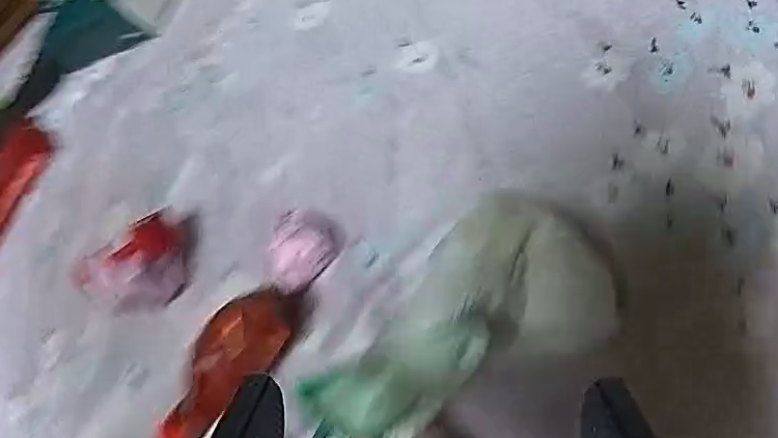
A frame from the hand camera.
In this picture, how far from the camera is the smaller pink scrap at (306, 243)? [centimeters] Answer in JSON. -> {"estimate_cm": 26.2}
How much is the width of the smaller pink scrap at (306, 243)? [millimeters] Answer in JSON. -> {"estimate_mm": 27}
